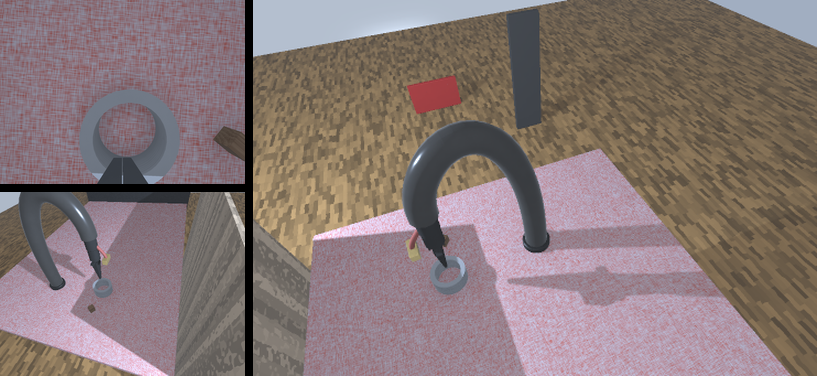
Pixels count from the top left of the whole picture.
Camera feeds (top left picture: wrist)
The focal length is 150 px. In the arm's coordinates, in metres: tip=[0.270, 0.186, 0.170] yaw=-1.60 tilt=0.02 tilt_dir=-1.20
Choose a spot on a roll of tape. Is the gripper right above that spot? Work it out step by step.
Roll of tape: pixel (145, 161)
Where the gripper would land: (120, 130)
Error right in the picture ≈ 0.029 m
Error up in the picture ≈ -0.029 m
Picture right, in the arm's axes = (cos(yaw), sin(yaw)) = (cos(-1.60), sin(-1.60)) = (-0.029, -1.000)
Picture up, in the arm's axes = (-sin(yaw), cos(yaw)) = (1.000, -0.029)
Move = error right × picture right + error up × picture up = 0.029 × (-0.029, -1.000) + (-0.029) × (1.000, -0.029) = (-0.030, -0.028) m
New position = tip + move = (0.270, 0.186) + (-0.030, -0.028) = (0.240, 0.158) m
Length of the move = √((-0.030)² + (-0.028)²) = 0.041 m
Lined up (within 0.02 m)? 0.041 ≥ 0.02, so no
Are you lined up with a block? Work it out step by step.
Block: pixel (232, 142)
Where the gripper would land: (120, 130)
Error right in the picture ≈ 0.130 m
Error up in the picture ≈ -0.007 m
Picture right, in the arm's axes = (cos(yaw), sin(yaw)) = (cos(-1.60), sin(-1.60)) = (-0.029, -1.000)
Picture up, in the arm's axes = (-sin(yaw), cos(yaw)) = (1.000, -0.029)
Move = error right × picture right + error up × picture up = 0.130 × (-0.029, -1.000) + (-0.007) × (1.000, -0.029) = (-0.011, -0.130) m
New position = tip + move = (0.270, 0.186) + (-0.011, -0.130) = (0.259, 0.056) m
Length of the move = √((-0.011)² + (-0.130)²) = 0.130 m
Lined up (within 0.02 m)? 0.130 ≥ 0.02, so no
